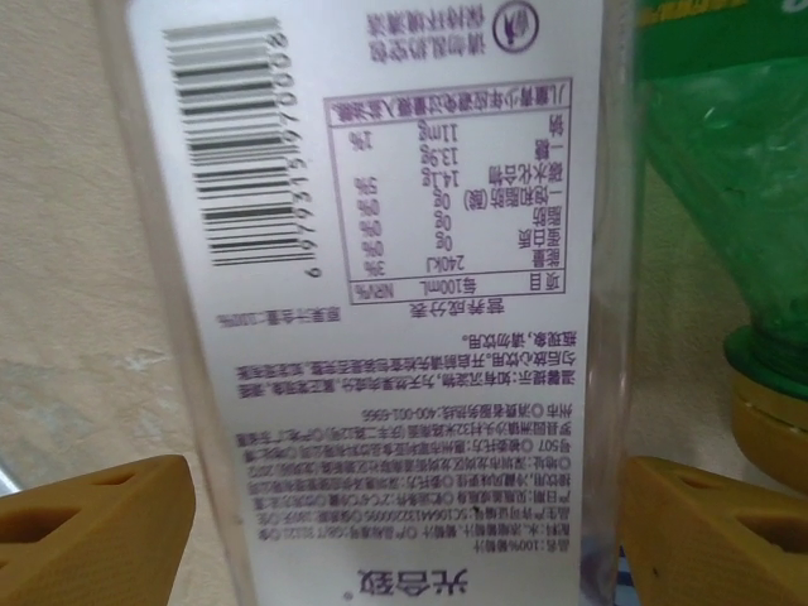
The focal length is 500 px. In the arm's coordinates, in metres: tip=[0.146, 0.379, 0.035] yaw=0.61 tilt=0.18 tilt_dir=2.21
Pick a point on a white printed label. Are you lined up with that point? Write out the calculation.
White printed label: at (379, 254)
Going straight down, the gripper lands at: (404, 479)
Gap right in the picture: about -0.003 m
Gap up in the picture: about 0.048 m
Picture right, in the arm's axes = (cos(yaw), sin(yaw)) = (cos(0.61), sin(0.61)) = (0.820, 0.573)
Picture up, in the arm's axes = (-sin(yaw), cos(yaw)) = (-0.573, 0.820)
Move = gap right * picture right + gap up * picture up = -0.003 * (0.820, 0.573) + 0.048 * (-0.573, 0.820) = (-0.030, 0.038) m
New position = tip + move = (0.146, 0.379) + (-0.030, 0.038) = (0.116, 0.417) m
Length of the move = sqrt((-0.030)^2 + 0.038^2) = 0.048 m
Lined up (within 0.02 m)? 0.048 >= 0.02, so no
